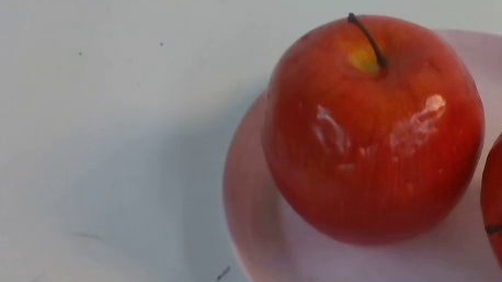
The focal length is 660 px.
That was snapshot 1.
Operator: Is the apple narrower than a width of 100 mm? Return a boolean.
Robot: true
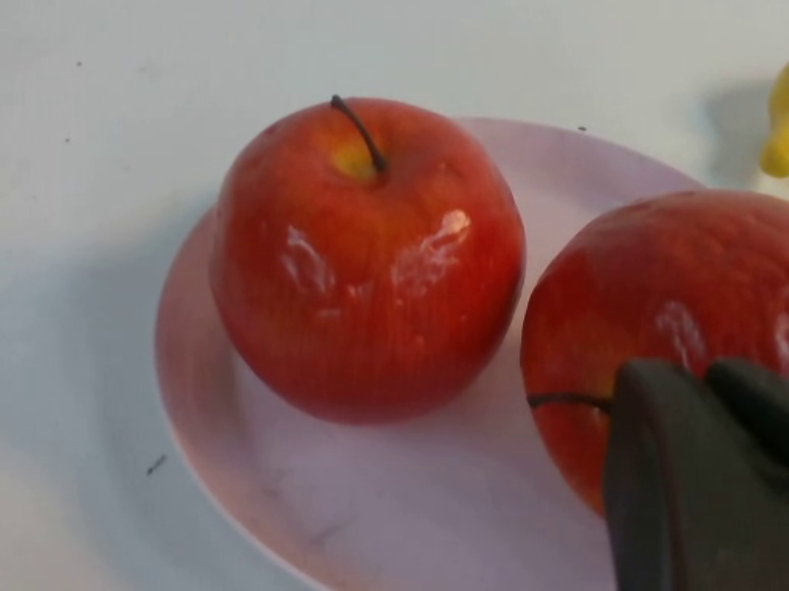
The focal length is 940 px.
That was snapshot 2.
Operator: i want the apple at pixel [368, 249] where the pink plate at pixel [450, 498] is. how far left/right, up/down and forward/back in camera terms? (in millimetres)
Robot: right: 21; down: 62; forward: 28
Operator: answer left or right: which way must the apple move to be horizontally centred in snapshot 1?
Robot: left
